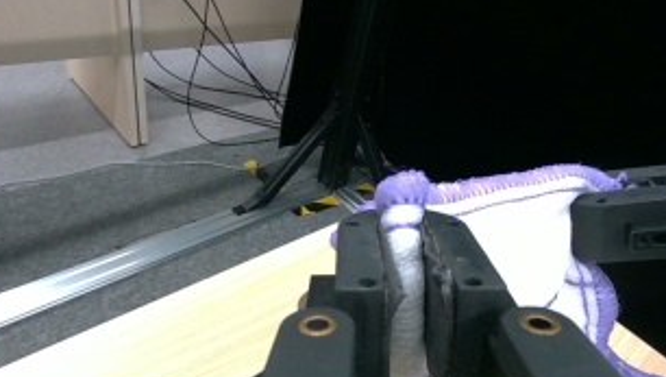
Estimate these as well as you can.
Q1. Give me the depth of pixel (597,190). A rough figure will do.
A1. It's roughly 6 inches from the lens.

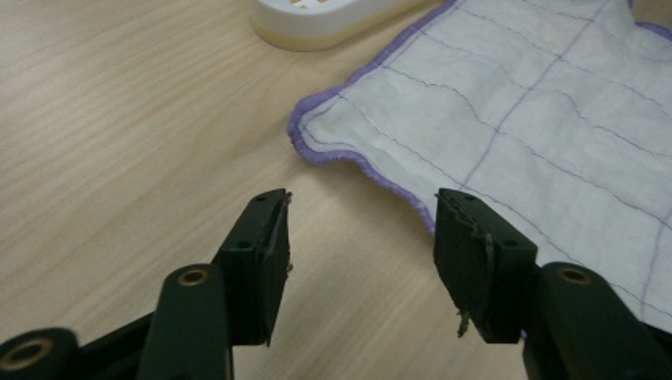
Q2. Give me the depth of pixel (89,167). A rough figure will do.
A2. It's roughly 6 inches from the lens.

